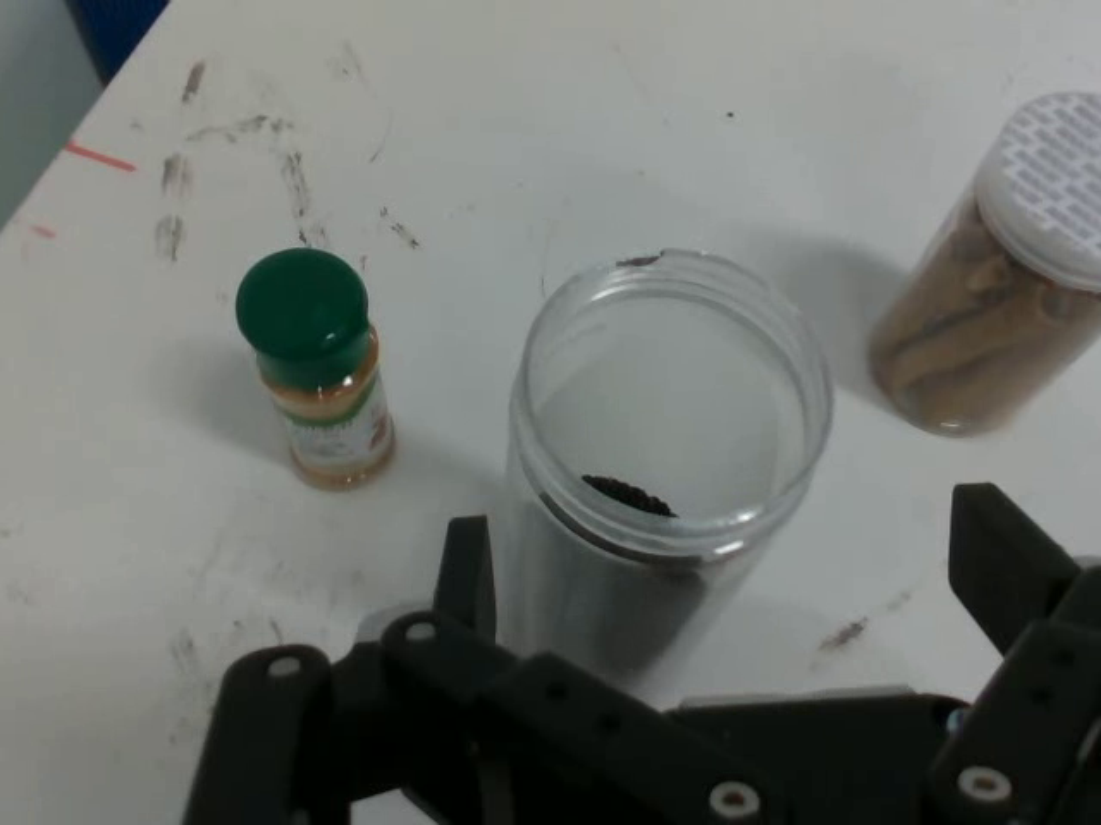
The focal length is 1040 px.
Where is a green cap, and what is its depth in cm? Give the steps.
Location: (300, 299)
Opposite edges: (302, 250), (302, 387)
Size in the image = 387 - 250 = 137 px
Actual size ≈ 4.0 cm
Distance from the camera = focal length · actual size / size in the image = 1040 · 4.0 / 137 = 30.4 cm
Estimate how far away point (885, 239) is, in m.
0.440
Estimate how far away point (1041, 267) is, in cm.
30.8
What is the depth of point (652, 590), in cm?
22.0
